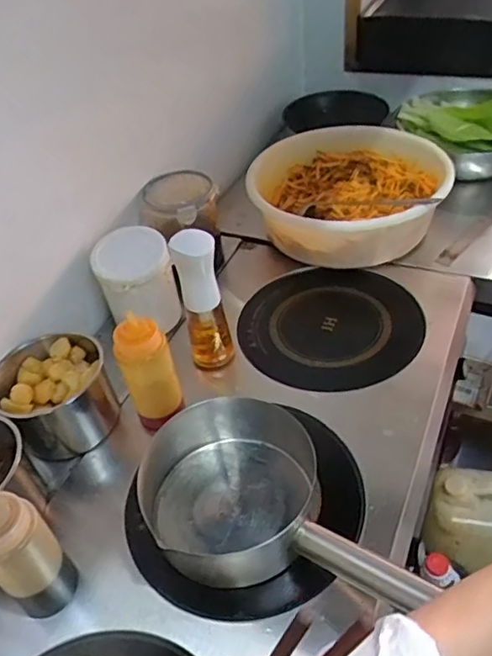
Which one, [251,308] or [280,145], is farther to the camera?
[280,145]

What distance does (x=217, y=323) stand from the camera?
2.773 feet

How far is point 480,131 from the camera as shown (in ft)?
3.529

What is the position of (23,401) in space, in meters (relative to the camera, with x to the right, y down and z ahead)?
(-0.310, 0.103, 0.782)

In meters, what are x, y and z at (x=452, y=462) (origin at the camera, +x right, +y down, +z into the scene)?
(0.514, 0.335, 1.406)

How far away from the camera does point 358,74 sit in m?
1.570

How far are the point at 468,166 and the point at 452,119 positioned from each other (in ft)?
0.360

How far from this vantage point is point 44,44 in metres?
1.318

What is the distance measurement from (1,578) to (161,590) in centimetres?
17.6

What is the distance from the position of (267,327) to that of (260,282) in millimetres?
223

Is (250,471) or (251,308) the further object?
(251,308)

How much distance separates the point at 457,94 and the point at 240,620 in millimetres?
1231

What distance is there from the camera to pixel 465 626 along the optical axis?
36.4 centimetres

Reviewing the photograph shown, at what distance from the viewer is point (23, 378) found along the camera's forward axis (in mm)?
808

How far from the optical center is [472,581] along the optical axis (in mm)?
389

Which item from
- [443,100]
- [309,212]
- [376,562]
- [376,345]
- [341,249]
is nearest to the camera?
[376,562]

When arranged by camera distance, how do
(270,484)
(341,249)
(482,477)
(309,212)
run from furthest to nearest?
1. (482,477)
2. (309,212)
3. (341,249)
4. (270,484)

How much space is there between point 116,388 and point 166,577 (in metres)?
0.326

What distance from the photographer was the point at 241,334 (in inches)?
37.31

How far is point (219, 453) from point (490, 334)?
55.0cm

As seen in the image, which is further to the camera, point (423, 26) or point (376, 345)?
point (423, 26)

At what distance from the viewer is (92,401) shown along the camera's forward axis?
2.649ft

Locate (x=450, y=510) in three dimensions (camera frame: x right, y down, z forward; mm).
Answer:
(428, 383, 1179)
